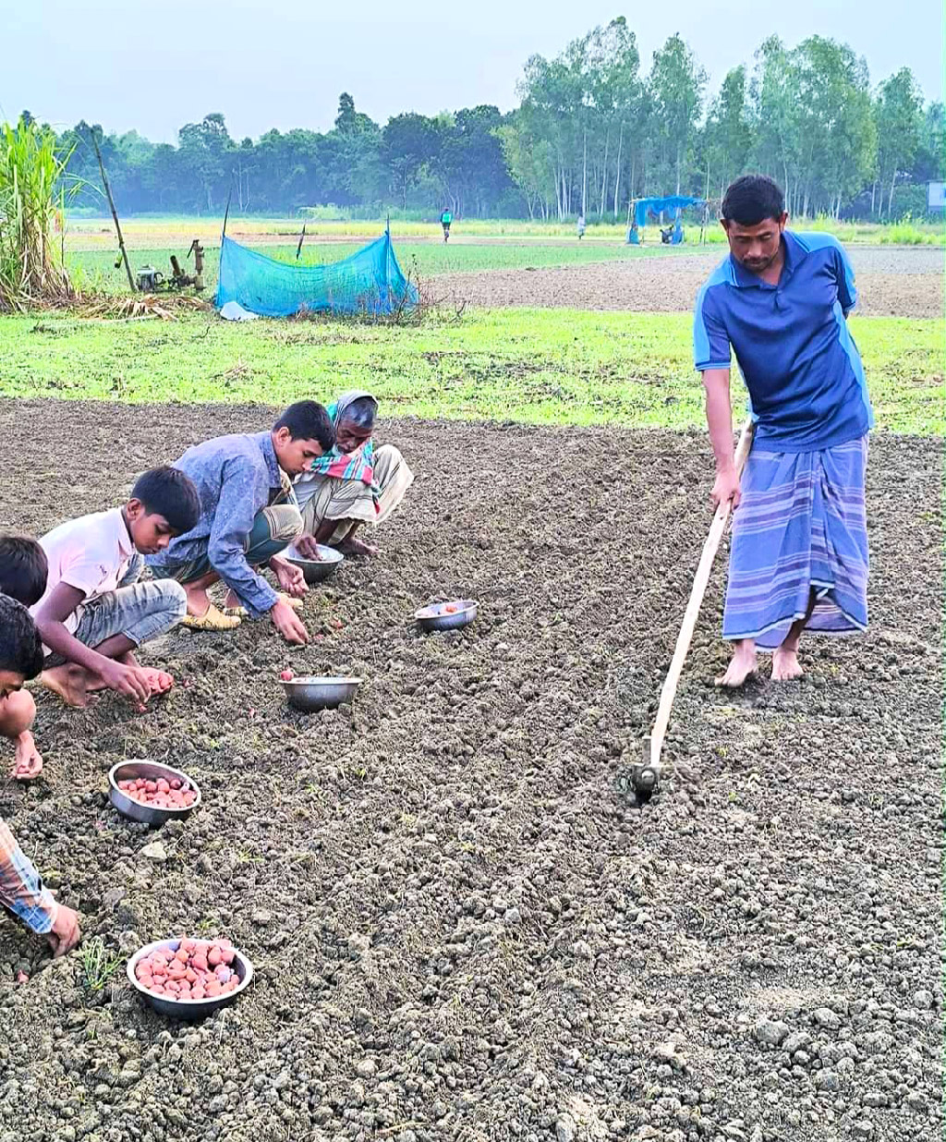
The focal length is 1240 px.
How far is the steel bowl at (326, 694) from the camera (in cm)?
457.8
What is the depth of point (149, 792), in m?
3.798
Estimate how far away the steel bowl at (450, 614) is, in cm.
546.1
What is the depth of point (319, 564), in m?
5.969
